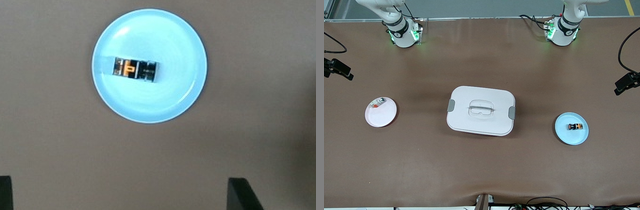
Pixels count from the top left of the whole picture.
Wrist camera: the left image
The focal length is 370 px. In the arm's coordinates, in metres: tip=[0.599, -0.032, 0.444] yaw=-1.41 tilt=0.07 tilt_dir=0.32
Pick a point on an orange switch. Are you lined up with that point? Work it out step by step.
Orange switch: pixel (135, 68)
Where the gripper would land: (140, 92)
Error right in the image ≈ -0.006 m
Error up in the image ≈ 0.040 m
Image right, in the arm's axes = (cos(yaw), sin(yaw)) = (cos(-1.41), sin(-1.41)) = (0.160, -0.987)
Image up, in the arm's axes = (-sin(yaw), cos(yaw)) = (0.987, 0.160)
Move = error right * image right + error up * image up = -0.006 * (0.160, -0.987) + 0.040 * (0.987, 0.160) = (0.039, 0.012) m
New position = tip + move = (0.599, -0.032) + (0.039, 0.012) = (0.638, -0.020) m
Length of the move = sqrt(0.039^2 + 0.012^2) = 0.041 m
Lined up (within 0.02 m)? 0.041 >= 0.02, so no
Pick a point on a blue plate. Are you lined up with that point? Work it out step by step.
Blue plate: pixel (149, 108)
Where the gripper would land: (140, 92)
Error right in the image ≈ 0.015 m
Error up in the image ≈ -0.027 m
Image right, in the arm's axes = (cos(yaw), sin(yaw)) = (cos(-1.41), sin(-1.41)) = (0.160, -0.987)
Image up, in the arm's axes = (-sin(yaw), cos(yaw)) = (0.987, 0.160)
Move = error right * image right + error up * image up = 0.015 * (0.160, -0.987) + (-0.027) * (0.987, 0.160) = (-0.024, -0.019) m
New position = tip + move = (0.599, -0.032) + (-0.024, -0.019) = (0.575, -0.051) m
Length of the move = sqrt((-0.024)^2 + (-0.019)^2) = 0.031 m
Lined up (within 0.02 m)? 0.031 >= 0.02, so no
